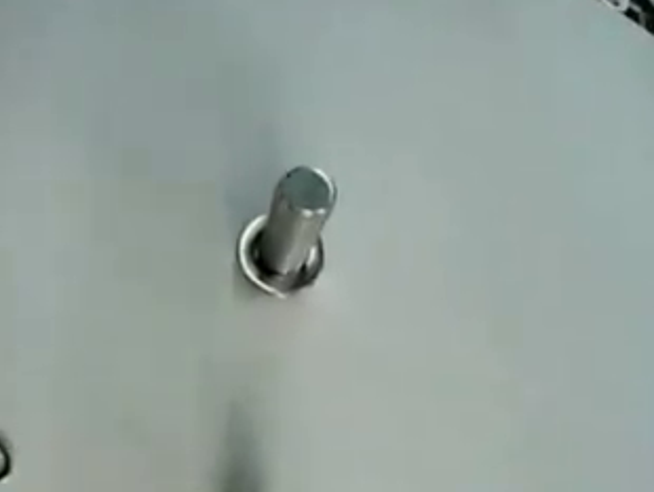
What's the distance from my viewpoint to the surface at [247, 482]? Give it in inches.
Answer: 6.1 inches
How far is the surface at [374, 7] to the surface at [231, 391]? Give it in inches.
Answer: 11.2 inches
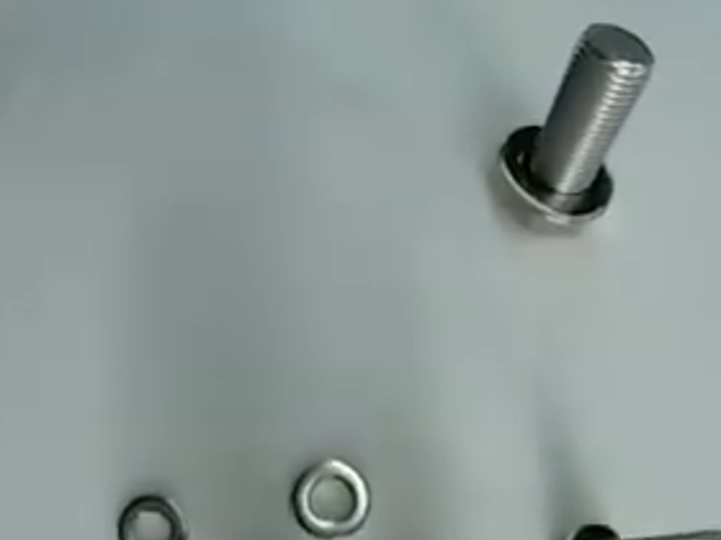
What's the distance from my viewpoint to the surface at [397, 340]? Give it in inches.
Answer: 5.6 inches
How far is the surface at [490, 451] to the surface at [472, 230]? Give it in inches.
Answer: 2.6 inches
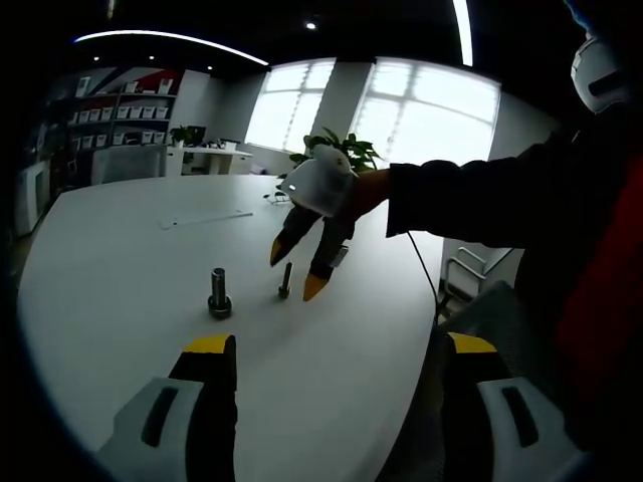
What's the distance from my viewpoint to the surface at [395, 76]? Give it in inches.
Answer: 80.3 inches
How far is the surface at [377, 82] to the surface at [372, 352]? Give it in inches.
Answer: 120.8 inches
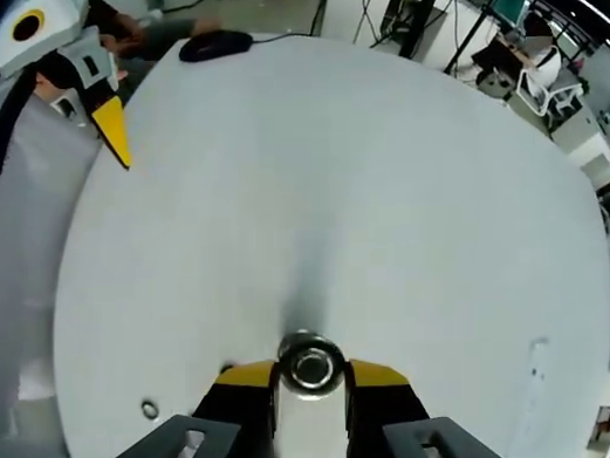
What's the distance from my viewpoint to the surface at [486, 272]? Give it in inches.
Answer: 8.4 inches
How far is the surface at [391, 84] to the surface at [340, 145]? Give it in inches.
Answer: 6.3 inches
